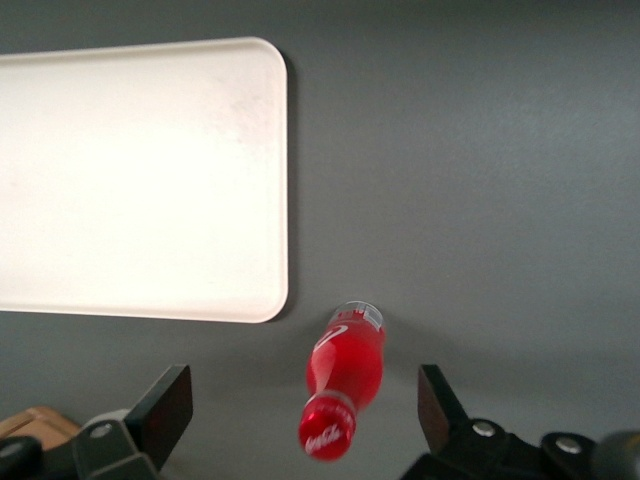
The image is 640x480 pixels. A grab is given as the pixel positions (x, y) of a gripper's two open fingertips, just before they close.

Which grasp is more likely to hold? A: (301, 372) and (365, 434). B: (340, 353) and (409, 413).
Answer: A

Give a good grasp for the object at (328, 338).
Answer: [[292, 383], [379, 406]]

